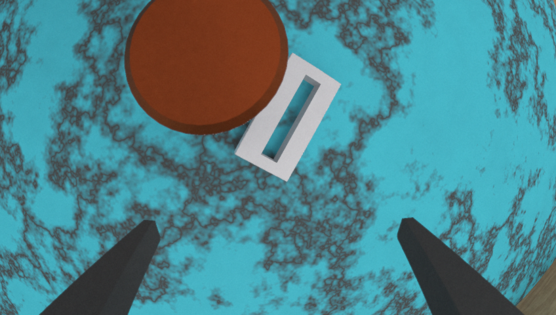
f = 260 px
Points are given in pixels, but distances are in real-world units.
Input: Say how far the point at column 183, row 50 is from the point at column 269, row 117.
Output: 11.8 cm
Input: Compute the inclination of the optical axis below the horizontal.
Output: 76 deg
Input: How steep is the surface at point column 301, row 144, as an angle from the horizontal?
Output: 0 deg
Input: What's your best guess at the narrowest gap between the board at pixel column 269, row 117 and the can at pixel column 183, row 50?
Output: 0.5 cm
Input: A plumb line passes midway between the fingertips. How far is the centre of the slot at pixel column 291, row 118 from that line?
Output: 5.1 cm
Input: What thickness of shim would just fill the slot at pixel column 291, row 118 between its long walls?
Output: 1.5 cm
